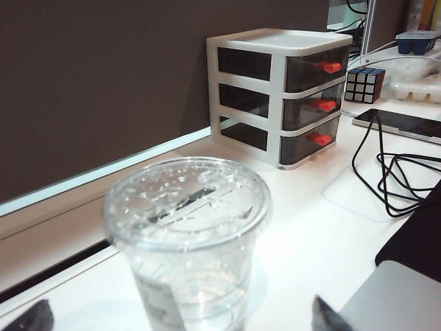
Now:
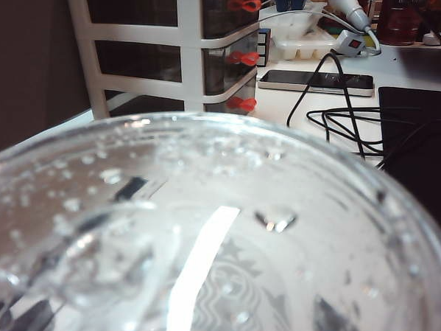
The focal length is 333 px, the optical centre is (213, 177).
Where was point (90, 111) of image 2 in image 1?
[209, 128]
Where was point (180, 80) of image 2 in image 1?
[267, 117]
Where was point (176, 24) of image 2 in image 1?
[268, 79]
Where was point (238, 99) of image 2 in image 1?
[316, 134]
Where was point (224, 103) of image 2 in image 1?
[297, 137]
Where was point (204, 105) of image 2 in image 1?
[281, 137]
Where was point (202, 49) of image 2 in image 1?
[283, 99]
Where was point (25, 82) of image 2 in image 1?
[171, 106]
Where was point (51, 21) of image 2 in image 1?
[194, 69]
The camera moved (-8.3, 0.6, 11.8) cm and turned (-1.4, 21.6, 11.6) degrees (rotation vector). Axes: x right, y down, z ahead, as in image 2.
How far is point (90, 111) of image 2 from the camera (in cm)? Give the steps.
Same point in image 1: (209, 128)
Lens distortion: small
With the camera's turn undone = (209, 128) rotated by (1.4, -21.6, -11.6) degrees = (65, 131)
Shift in x = 65 − 90 = -25 px
Pixels from centre = 65 − 213 = -148 px
Depth = (focal length × move right − pixels from centre × move ahead) ÷ shift = (333 × (-8.3) − (-148) × 11.8) ÷ (-25) = (-2763.9 − (-1746.4)) ÷ (-25) = -1017.5 ÷ (-25) = 40.7 cm
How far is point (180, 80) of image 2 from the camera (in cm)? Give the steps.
Same point in image 1: (267, 117)
Lens distortion: small
With the camera's turn undone = (267, 117) rotated by (1.4, -21.6, -11.6) degrees = (126, 111)
Shift in x = 126 − 180 = -54 px
Pixels from centre = 126 − 213 = -87 px
Depth = (focal length × move right − pixels from centre × move ahead) ÷ shift = (333 × (-8.3) − (-87) × 11.8) ÷ (-54) = (-2763.9 − (-1026.6)) ÷ (-54) = -1737.3 ÷ (-54) = 32.2 cm
